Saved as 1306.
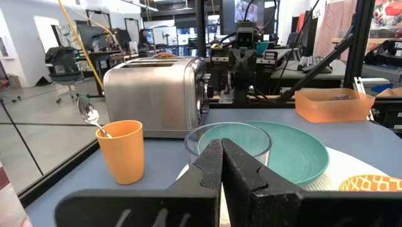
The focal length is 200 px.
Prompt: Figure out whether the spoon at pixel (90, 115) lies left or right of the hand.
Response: left

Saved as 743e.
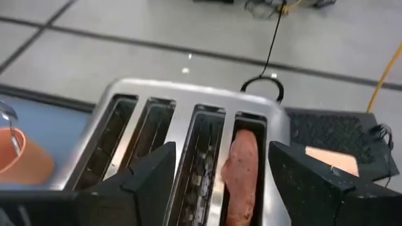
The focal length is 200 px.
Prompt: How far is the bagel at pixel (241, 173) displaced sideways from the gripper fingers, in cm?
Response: right: 2.6 centimeters

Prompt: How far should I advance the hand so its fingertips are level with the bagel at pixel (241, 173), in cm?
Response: roughly 5.8 centimeters

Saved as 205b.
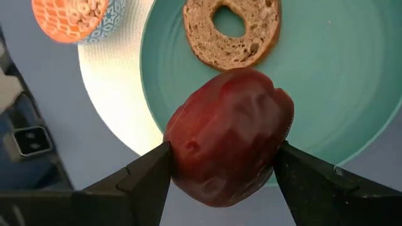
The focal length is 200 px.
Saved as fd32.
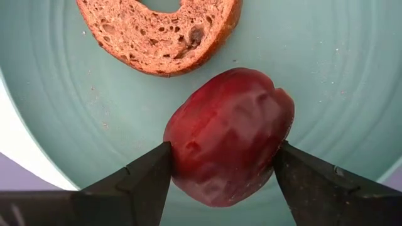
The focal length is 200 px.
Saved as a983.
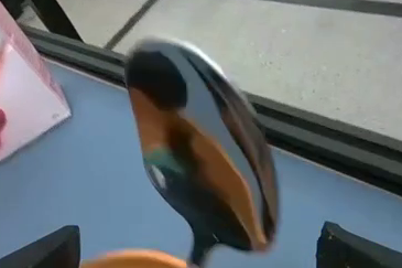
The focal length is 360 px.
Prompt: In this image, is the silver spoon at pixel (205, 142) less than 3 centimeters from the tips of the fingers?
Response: no

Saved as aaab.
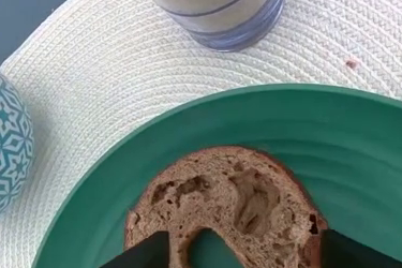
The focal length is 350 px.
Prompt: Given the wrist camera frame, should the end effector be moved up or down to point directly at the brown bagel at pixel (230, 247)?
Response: down

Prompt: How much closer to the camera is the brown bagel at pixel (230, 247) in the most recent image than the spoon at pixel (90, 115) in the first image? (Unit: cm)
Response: 20.4 centimeters

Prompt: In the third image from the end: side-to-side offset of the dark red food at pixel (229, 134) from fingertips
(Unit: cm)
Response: right: 0.2 centimeters

